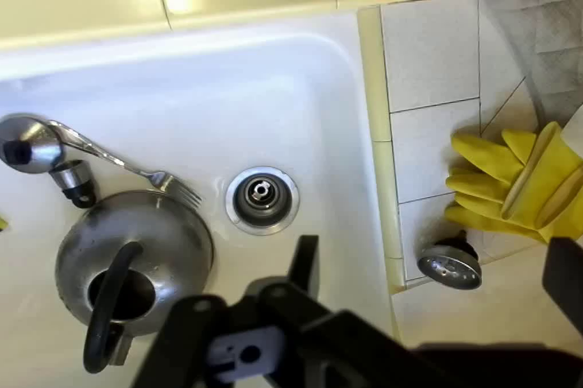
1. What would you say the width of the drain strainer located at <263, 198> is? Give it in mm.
Around 109 millimetres
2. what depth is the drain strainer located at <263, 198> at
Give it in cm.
Around 65.4 centimetres
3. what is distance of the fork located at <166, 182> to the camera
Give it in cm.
Around 58.9 centimetres
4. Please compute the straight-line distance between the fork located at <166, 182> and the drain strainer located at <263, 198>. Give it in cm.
Around 14.0 centimetres
